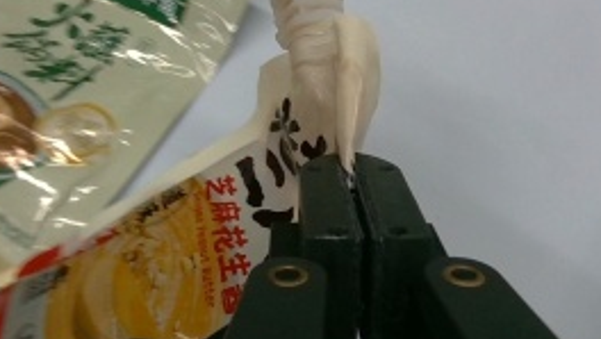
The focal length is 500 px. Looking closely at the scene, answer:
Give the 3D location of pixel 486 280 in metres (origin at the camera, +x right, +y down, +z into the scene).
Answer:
(0.026, 0.016, 0.069)

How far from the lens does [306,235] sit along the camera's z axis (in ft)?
0.255

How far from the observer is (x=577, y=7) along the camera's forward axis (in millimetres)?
267

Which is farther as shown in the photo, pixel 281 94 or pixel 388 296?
pixel 281 94

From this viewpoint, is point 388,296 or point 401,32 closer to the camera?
point 388,296

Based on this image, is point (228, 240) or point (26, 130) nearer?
point (228, 240)

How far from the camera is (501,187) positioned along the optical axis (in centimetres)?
20.9

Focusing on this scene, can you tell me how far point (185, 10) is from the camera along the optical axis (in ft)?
0.768

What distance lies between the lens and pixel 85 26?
0.230 metres

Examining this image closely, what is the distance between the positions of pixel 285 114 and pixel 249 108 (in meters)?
0.085

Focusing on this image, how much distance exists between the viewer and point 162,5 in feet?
0.774

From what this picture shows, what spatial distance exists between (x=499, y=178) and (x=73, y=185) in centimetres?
17.4

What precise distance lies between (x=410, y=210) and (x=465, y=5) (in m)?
0.213

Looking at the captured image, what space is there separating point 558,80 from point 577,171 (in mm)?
51

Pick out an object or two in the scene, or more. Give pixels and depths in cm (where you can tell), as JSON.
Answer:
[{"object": "beige pack", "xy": [35, 76], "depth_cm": 20.7}, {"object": "spouted pouch", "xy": [165, 267]}]

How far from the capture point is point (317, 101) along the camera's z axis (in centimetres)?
12.0

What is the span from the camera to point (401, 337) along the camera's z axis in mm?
78

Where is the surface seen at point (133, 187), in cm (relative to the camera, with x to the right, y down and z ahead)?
(-6.7, 0.7, 19.8)
